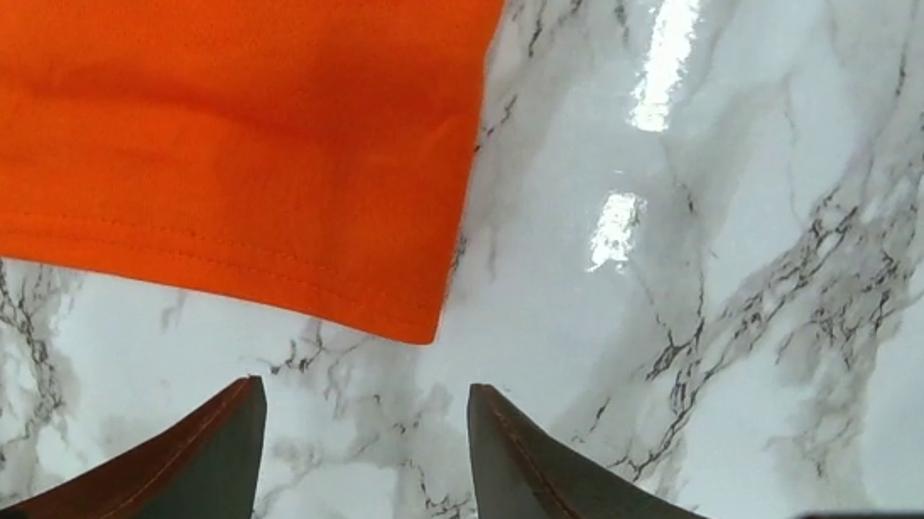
What's the distance to the orange t-shirt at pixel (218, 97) from the camera position? A rough figure will do. Reply in plain English.
17 cm or so.
Please say if the orange t-shirt is on the left or right of the tool. Reply in plain English.
Left!
